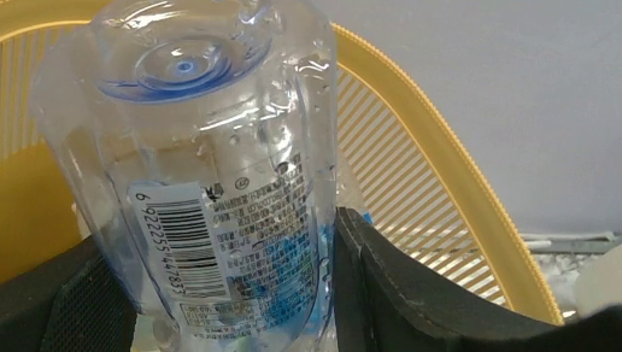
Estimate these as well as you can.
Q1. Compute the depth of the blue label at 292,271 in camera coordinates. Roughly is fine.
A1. 10 centimetres

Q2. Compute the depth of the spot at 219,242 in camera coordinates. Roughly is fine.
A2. 9 centimetres

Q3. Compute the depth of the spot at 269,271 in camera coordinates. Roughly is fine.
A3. 10 centimetres

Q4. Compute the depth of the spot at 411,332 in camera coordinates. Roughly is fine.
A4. 7 centimetres

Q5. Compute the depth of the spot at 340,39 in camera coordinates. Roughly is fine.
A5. 30 centimetres

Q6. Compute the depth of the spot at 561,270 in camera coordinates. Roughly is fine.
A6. 80 centimetres

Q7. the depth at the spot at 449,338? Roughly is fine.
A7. 6 centimetres

